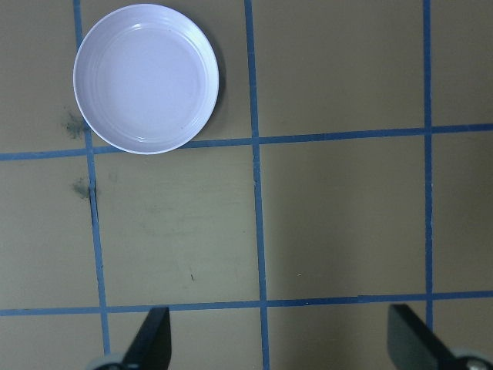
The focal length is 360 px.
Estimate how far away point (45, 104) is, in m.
0.515
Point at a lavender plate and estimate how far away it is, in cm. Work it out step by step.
Pixel: (146, 77)
Opposite edges: (72, 79), (219, 79)
Size in pixels = 219 - 72 = 147 px
Real size ~ 20.0 cm
Distance = focal length * real size / size in pixels = 360 * 20.0 / 147 = 49.0 cm
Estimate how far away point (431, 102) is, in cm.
49.4
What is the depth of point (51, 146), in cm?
52.0
